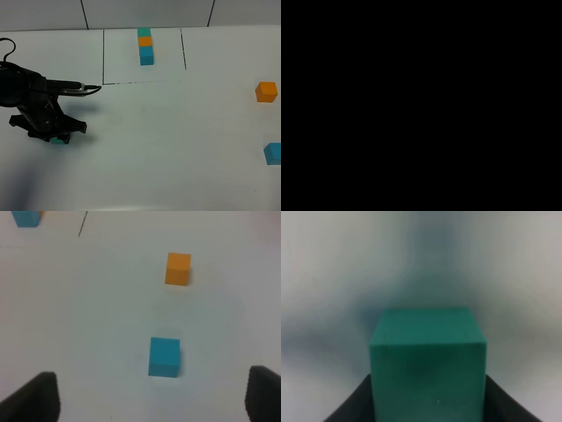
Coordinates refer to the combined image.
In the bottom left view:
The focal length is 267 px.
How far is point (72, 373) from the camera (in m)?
0.387
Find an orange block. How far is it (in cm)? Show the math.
Location: (178, 268)
Opposite edges: (176, 284), (179, 253)
Apparent size = sqrt((179 - 176)^2 + (284 - 253)^2) = 31 px
Real size ≈ 5.6 cm
Distance = focal length * real size / apparent size = 267 * 5.6 / 31 = 48.2 cm
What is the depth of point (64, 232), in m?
0.590
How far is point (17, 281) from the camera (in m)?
0.497
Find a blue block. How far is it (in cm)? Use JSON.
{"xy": [165, 356], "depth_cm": 36.1}
